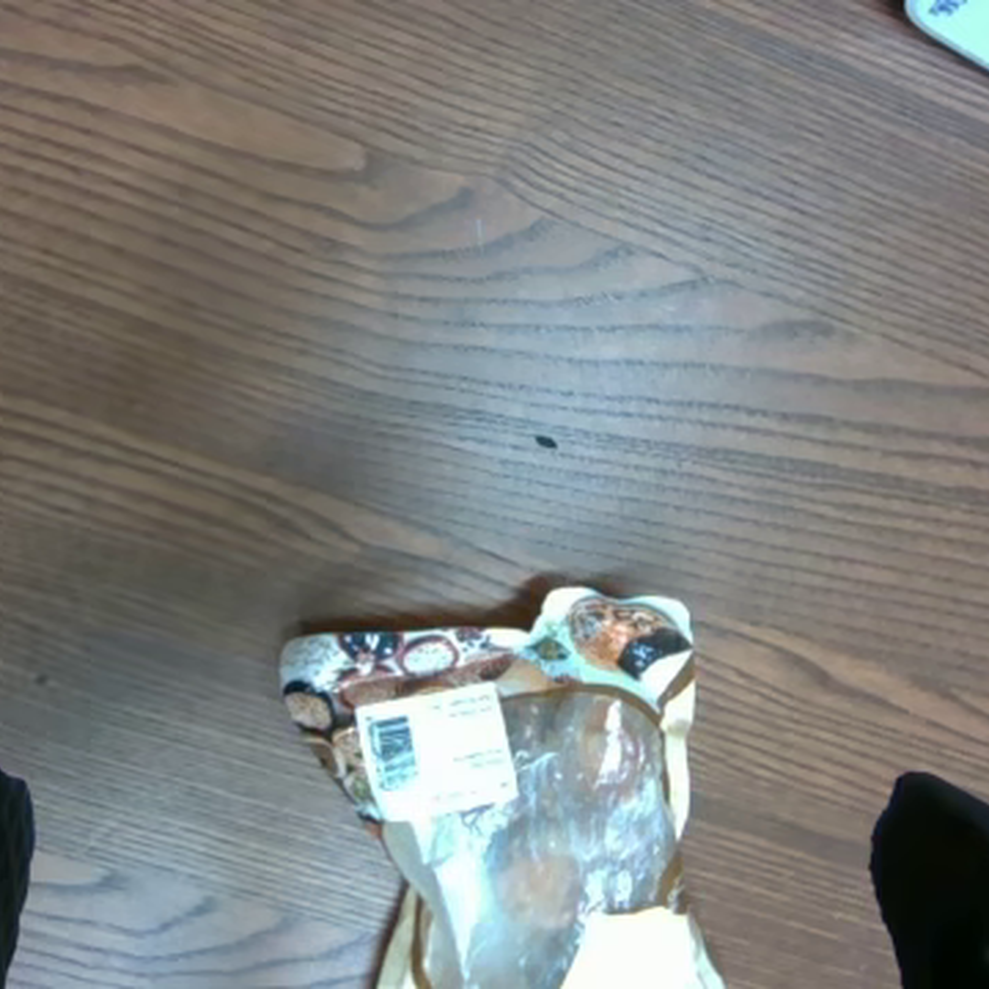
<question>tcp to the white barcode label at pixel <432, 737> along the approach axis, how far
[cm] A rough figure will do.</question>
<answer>17 cm</answer>
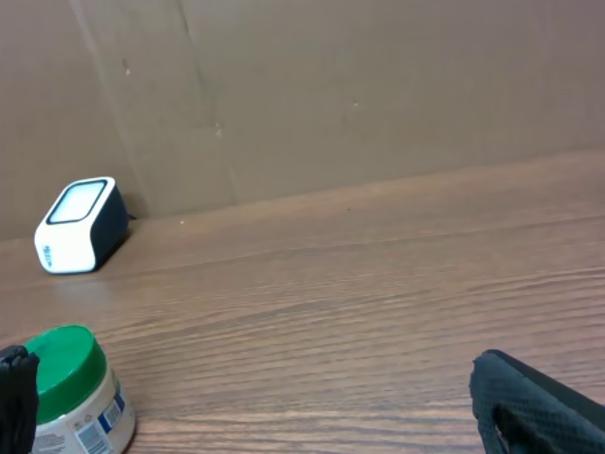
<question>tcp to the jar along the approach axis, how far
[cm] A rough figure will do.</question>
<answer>12 cm</answer>
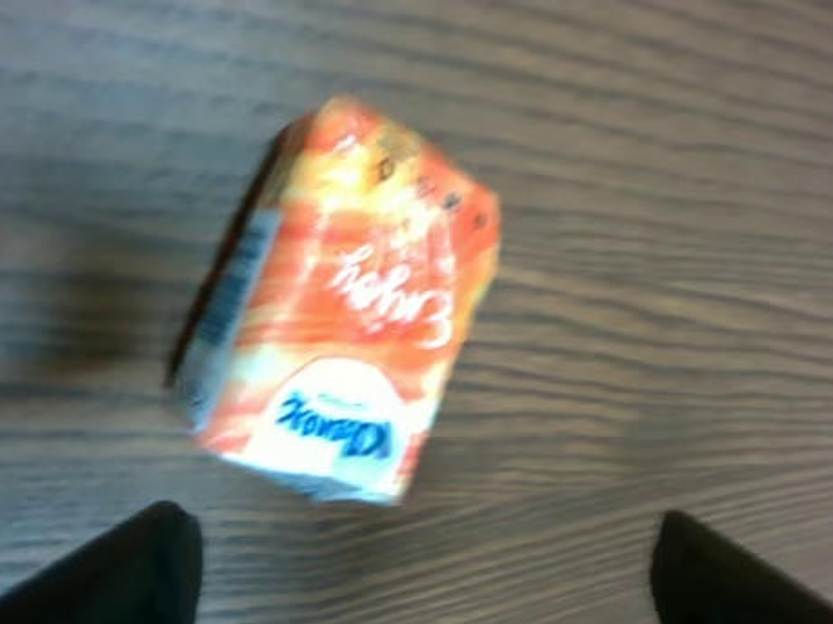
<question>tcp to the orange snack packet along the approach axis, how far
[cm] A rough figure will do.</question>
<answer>5 cm</answer>
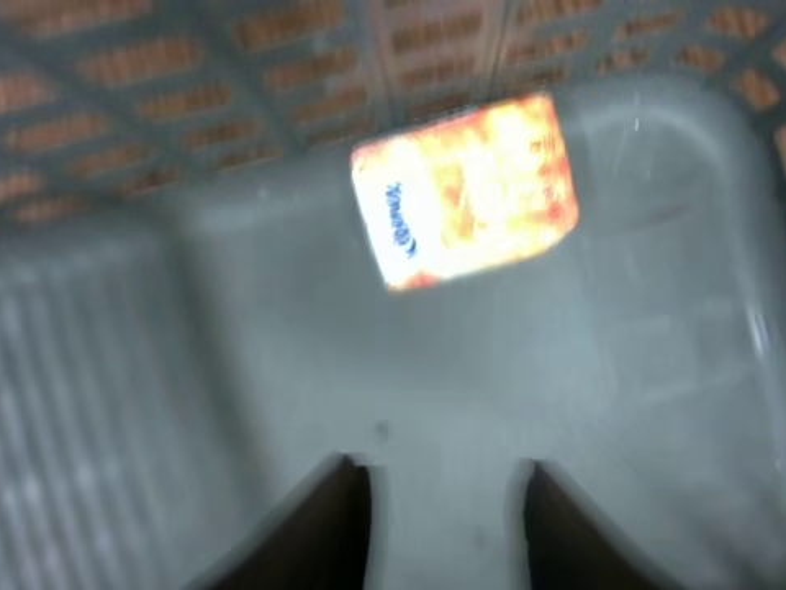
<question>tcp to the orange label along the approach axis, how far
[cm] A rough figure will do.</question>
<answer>12 cm</answer>
